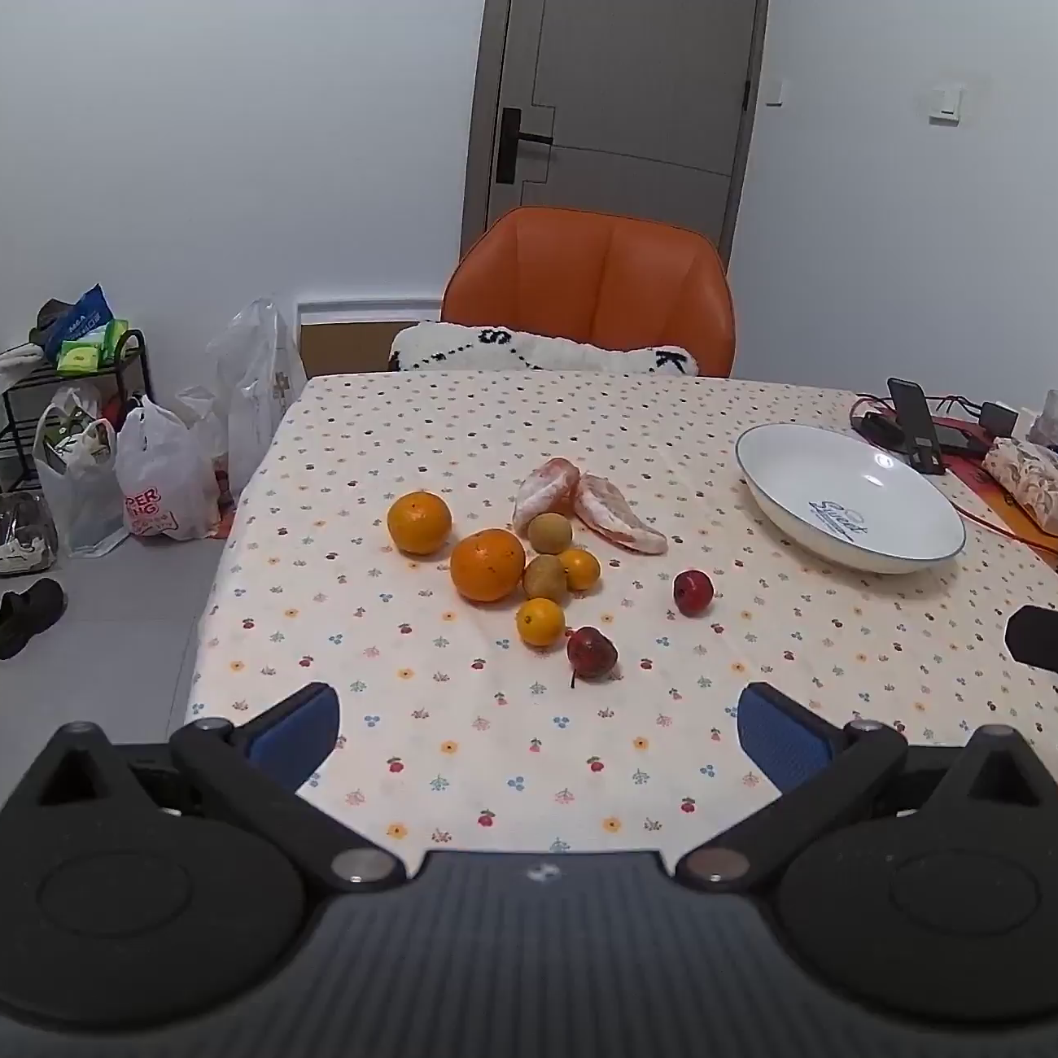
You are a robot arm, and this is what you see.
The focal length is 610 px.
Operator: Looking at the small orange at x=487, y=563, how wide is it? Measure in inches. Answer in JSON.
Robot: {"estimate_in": 1.6}
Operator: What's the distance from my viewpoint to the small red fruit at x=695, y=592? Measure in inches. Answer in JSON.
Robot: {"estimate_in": 13.7}
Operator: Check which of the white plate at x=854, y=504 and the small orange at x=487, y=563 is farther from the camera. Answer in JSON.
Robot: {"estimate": "white plate"}
